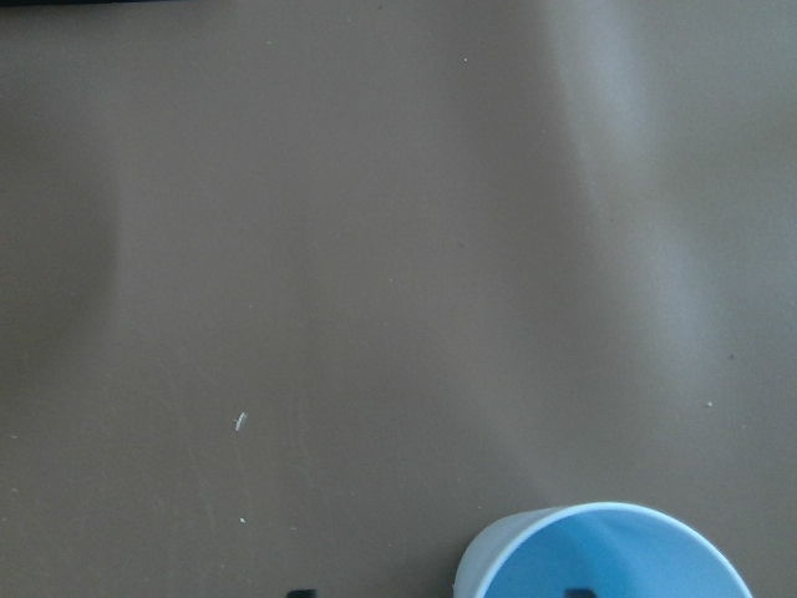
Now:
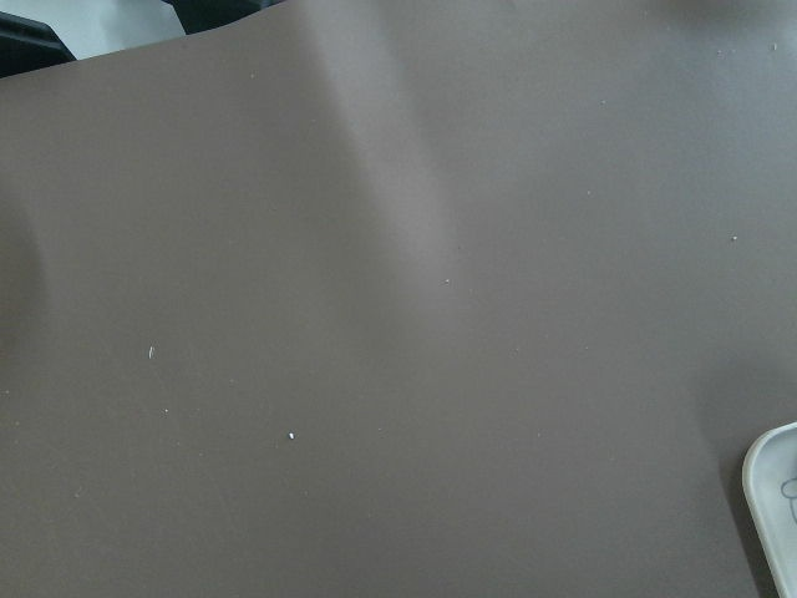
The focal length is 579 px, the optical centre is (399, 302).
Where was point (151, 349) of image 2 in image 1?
[241, 416]
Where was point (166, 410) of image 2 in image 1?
[242, 520]
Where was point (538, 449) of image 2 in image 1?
out of view
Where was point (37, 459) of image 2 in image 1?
[29, 556]
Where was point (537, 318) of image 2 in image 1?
out of view
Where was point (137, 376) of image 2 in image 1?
[211, 456]
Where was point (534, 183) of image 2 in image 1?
out of view
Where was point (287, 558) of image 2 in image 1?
out of view
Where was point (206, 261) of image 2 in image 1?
[349, 298]
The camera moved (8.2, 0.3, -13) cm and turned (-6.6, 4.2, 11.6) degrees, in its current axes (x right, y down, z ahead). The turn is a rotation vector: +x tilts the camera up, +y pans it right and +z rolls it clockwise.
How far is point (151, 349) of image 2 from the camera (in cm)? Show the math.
In image 1: (241, 416)
Lens distortion: small
Without the rotation = (241, 416) rotated by (6.6, -4.2, -11.6) degrees = (218, 384)
Shift in x = 218 − 151 = 67 px
Pixels from centre = 218 − 399 = -181 px
Depth = (focal length × move right − pixels from centre × move ahead) / shift = (579 × 8.2 − (-181) × (-13)) / 67 = (4747.8 − 2353) / 67 = 2394.8 / 67 = 35.7 cm
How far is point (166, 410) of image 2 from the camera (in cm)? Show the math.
In image 1: (242, 520)
Lens distortion: small
Without the rotation = (242, 520) rotated by (6.6, -4.2, -11.6) degrees = (243, 481)
Shift in x = 243 − 166 = 77 px
Pixels from centre = 243 − 399 = -156 px
Depth = (focal length × move right − pixels from centre × move ahead) / shift = (579 × 8.2 − (-156) × (-13)) / 77 = (4747.8 − 2028) / 77 = 2719.8 / 77 = 35.3 cm
